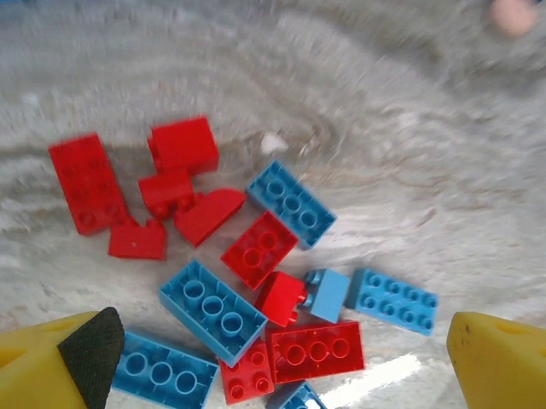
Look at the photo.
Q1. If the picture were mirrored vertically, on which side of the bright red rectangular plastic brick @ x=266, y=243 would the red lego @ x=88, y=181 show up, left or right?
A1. Left.

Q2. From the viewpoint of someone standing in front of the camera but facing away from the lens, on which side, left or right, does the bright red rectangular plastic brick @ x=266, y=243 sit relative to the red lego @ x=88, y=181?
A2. Right.

